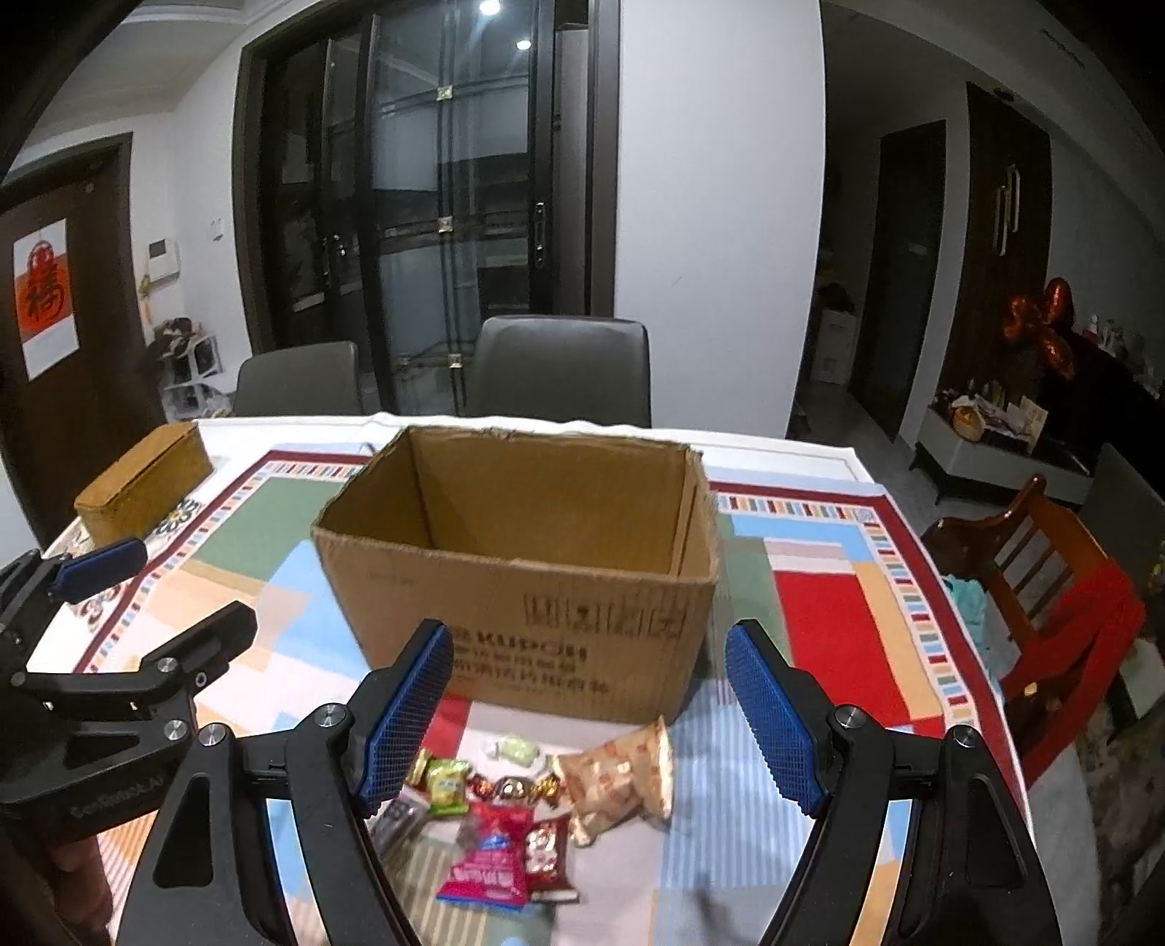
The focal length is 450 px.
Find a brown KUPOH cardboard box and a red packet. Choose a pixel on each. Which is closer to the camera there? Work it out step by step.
Brown KUPOH cardboard box: at (596, 543), depth: about 38.0 cm
Red packet: at (491, 875), depth: about 17.8 cm
Compare the depths: 17.8 < 38.0
Closer: red packet
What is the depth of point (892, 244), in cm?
218.3
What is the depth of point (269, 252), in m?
1.366
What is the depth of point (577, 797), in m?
0.232
